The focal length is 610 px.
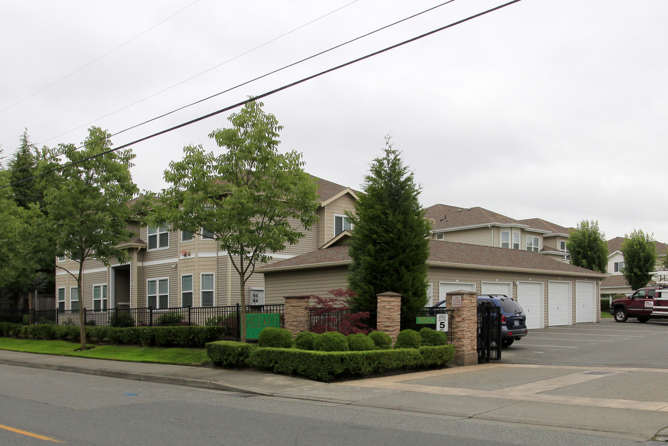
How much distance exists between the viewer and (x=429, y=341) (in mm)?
16609

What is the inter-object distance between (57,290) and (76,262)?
263 cm

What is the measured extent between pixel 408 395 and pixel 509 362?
7.05m

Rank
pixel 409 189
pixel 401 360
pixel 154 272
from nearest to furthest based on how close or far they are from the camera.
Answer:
pixel 401 360
pixel 409 189
pixel 154 272

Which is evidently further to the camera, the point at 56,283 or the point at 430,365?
the point at 56,283

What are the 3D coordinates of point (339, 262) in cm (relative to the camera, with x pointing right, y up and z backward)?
(20, -148, -2300)

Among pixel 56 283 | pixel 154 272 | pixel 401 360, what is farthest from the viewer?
pixel 56 283

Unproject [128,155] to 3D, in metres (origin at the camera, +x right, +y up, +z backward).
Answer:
(-8.25, 2.70, -24.58)

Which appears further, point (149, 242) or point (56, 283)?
point (56, 283)

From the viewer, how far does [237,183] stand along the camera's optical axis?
17.5 m

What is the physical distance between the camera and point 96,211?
23.6 m

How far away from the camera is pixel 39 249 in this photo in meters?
25.1

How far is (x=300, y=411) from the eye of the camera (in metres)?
10.5

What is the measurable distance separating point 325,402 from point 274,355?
412 centimetres

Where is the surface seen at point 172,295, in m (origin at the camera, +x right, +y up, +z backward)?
(-8.05, -3.63, -30.53)

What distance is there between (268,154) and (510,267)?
14916 mm

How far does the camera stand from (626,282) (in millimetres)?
63406

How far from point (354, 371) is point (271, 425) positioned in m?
5.59

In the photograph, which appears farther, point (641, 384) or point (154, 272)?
point (154, 272)

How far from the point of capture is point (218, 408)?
10.9 metres

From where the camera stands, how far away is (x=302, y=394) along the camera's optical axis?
1266 centimetres

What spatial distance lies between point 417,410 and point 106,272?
29.2 metres

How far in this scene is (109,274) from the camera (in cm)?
3462
